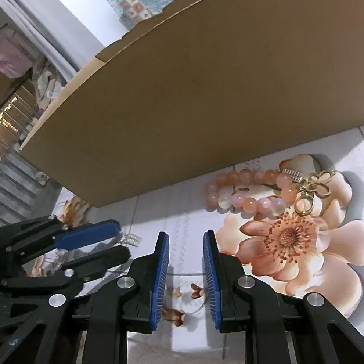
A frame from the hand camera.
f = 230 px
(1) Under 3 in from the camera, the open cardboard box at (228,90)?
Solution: no
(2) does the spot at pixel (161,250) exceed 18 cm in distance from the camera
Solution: no
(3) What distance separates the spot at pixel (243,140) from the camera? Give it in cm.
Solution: Roughly 14.5 cm from the viewpoint.
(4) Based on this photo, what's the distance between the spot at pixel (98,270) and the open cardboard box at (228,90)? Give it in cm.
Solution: My estimate is 14.5 cm.
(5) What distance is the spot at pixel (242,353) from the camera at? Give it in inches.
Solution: Close to 3.6 in.
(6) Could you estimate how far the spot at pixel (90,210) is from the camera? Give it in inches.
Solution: Roughly 10.3 in from the viewpoint.
